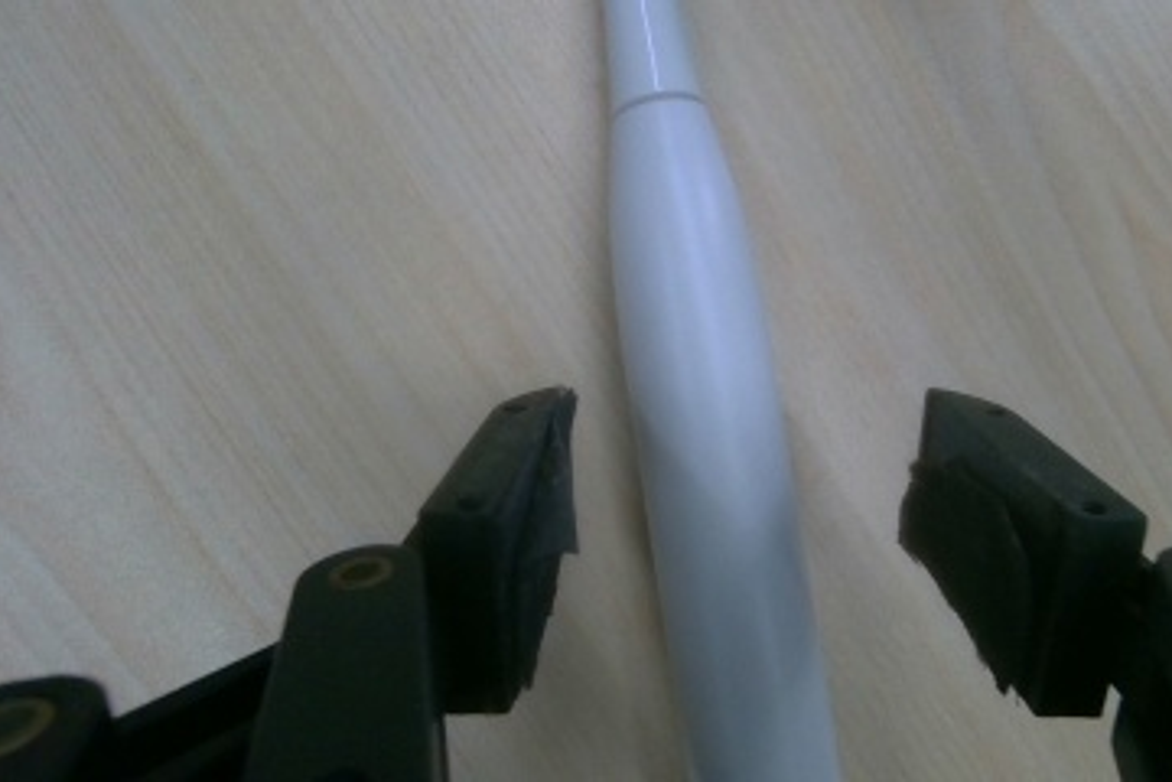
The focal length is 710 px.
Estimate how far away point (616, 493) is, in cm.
13.3
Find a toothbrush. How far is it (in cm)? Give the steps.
Position in the image: (691, 327)
Edge pixels: (634, 404), (772, 381)
Size in pixels = √((772 − 634)² + (404 − 381)²) = 140 px
True size ≈ 2.4 cm
Depth = focal length × true size / size in pixels = 710 × 2.4 / 140 = 12.2 cm
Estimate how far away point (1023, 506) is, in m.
0.07
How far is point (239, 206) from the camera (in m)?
0.12
